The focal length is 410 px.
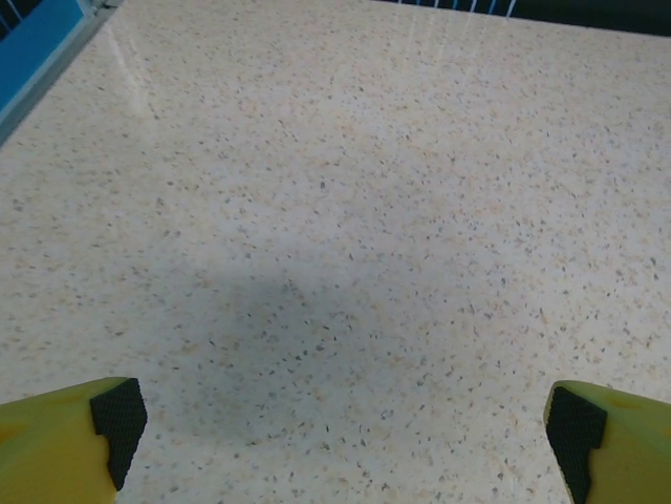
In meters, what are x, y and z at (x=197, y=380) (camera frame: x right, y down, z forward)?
(-0.068, 0.063, 0.200)

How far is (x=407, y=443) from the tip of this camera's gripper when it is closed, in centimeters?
11.5

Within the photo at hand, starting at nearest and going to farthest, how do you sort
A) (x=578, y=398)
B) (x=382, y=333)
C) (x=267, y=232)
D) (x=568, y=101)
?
1. (x=578, y=398)
2. (x=382, y=333)
3. (x=267, y=232)
4. (x=568, y=101)

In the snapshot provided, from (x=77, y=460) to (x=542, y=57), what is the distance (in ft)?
1.391

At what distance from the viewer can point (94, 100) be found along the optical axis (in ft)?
1.002

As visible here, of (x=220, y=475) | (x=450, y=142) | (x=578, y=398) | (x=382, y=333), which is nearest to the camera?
(x=578, y=398)

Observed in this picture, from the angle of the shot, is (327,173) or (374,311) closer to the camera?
(374,311)

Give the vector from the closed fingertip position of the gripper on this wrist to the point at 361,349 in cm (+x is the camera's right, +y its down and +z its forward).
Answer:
(1.2, 1.6, 11.9)

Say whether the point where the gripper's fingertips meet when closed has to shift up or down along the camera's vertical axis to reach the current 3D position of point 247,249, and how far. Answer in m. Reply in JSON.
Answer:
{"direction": "up", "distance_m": 0.035}

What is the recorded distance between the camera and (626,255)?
250 millimetres

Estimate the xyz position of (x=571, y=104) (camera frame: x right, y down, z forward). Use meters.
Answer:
(0.191, -0.118, 0.326)

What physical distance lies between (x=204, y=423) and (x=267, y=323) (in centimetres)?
5.6

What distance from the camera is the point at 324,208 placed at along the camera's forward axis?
26.0 centimetres

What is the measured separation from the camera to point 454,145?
11.60 inches

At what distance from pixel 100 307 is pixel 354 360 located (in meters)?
0.139

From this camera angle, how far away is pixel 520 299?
0.230 meters

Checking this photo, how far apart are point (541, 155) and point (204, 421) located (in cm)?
27.7

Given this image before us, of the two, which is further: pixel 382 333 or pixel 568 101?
pixel 568 101

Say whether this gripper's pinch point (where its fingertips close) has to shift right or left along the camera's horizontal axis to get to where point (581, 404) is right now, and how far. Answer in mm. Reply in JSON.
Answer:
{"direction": "right", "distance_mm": 47}

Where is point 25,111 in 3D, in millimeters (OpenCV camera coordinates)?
(-230, -104, 300)

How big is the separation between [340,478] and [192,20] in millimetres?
387

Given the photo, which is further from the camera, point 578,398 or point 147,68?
point 147,68

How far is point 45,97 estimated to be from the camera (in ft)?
1.000

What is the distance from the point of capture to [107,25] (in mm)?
359

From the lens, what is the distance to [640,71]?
1.163 feet

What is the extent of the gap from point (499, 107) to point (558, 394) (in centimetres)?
28.5

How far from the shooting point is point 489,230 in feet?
0.838
